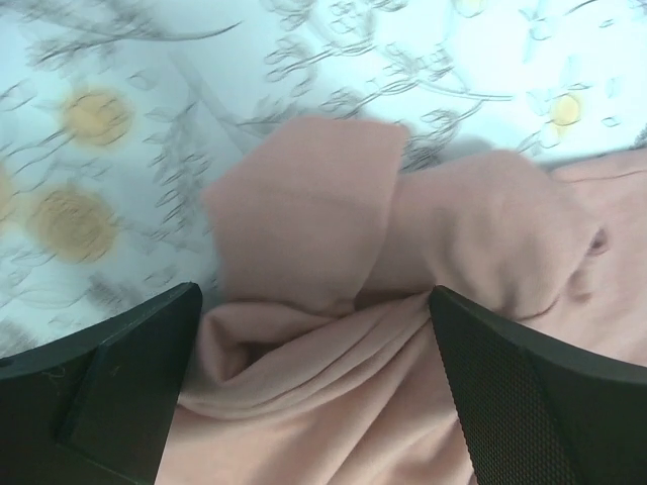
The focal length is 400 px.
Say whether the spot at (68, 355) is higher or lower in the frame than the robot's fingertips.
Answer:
Lower
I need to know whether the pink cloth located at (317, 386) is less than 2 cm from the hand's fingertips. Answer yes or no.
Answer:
No
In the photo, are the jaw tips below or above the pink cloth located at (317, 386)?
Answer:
Above
